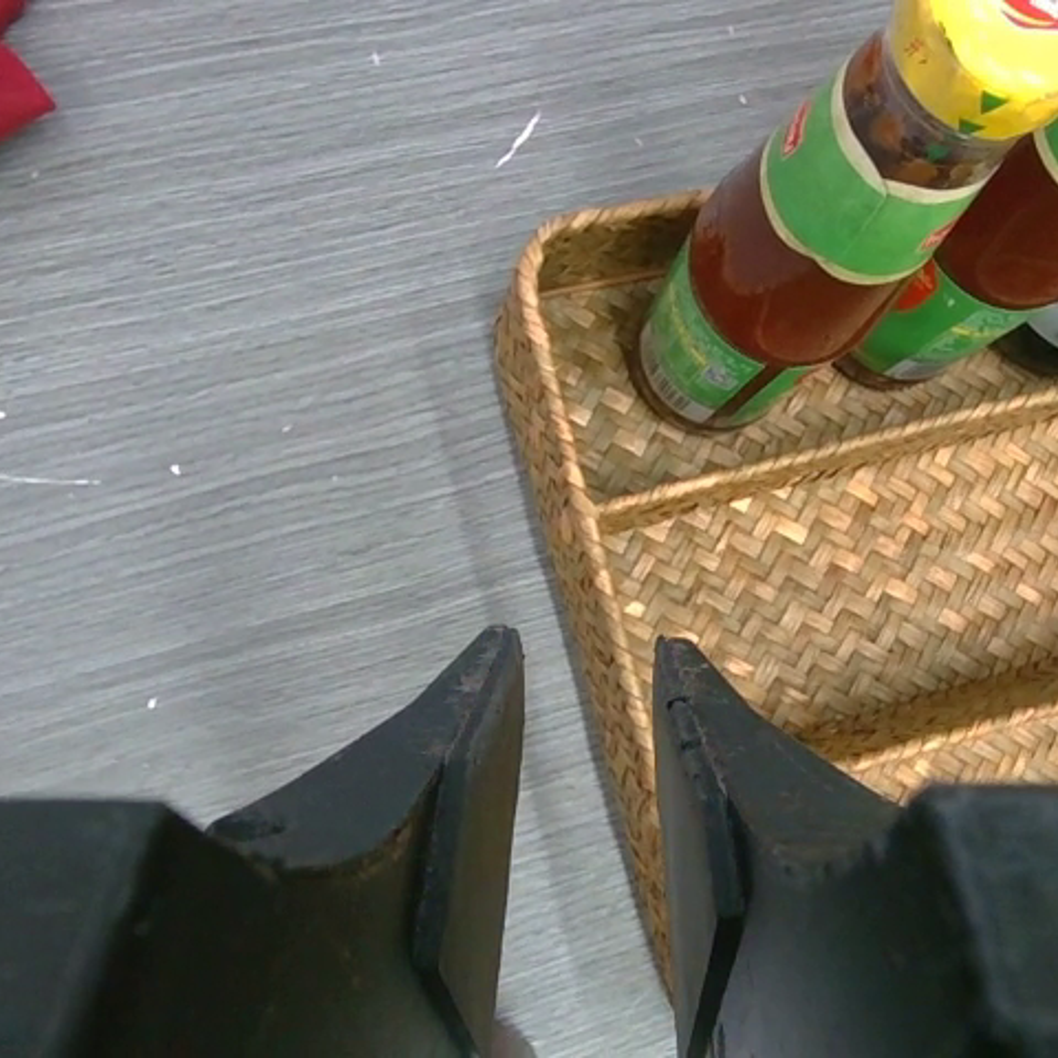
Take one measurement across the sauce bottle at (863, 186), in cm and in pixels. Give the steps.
Real size ≈ 3.8 cm
Endpoints: (791, 121), (933, 250)
Apparent size = √((933 - 791)² + (250 - 121)²) = 192 px
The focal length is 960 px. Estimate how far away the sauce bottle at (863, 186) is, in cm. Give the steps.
Depth = focal length × real size / apparent size = 960 × 3.8 / 192 = 19.0 cm
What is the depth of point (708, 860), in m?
0.071
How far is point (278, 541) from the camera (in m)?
0.302
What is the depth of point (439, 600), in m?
0.306
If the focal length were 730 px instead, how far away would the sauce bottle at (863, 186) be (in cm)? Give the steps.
Depth = focal length × real size / apparent size = 730 × 3.8 / 192 = 14.4 cm
